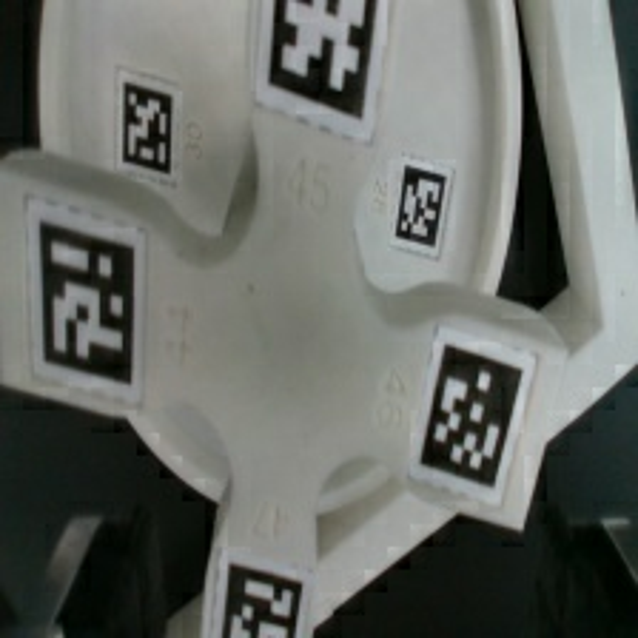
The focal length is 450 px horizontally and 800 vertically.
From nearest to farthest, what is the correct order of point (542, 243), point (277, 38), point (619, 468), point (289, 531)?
point (277, 38), point (289, 531), point (542, 243), point (619, 468)

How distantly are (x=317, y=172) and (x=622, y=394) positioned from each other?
22.8 cm

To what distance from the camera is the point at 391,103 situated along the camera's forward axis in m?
0.20

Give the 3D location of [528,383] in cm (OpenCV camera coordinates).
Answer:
(4.9, 0.9, 10.7)

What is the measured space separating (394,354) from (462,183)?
12.1 centimetres

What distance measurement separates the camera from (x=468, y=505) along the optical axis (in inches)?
4.53

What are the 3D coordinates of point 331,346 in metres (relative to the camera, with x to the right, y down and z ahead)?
(0.002, 0.004, 0.105)

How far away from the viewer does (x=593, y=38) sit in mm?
176

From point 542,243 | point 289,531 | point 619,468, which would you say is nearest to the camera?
point 289,531

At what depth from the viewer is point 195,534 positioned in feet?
0.83

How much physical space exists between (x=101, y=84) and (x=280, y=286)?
0.433ft

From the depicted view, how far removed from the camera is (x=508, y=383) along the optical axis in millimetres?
107

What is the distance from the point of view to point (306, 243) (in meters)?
0.10

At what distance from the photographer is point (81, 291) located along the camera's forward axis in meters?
0.10

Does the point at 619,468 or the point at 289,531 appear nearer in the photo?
the point at 289,531

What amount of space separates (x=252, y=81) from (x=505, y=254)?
6.73 inches

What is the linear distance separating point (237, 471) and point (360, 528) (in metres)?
0.13

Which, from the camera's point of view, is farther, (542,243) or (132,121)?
(542,243)

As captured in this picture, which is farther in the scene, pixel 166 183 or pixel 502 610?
pixel 502 610

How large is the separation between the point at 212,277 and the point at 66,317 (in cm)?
3.4

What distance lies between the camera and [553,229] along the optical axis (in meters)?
0.22

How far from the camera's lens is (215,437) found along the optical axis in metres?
0.23

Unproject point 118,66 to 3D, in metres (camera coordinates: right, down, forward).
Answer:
(-0.086, -0.058, 0.189)
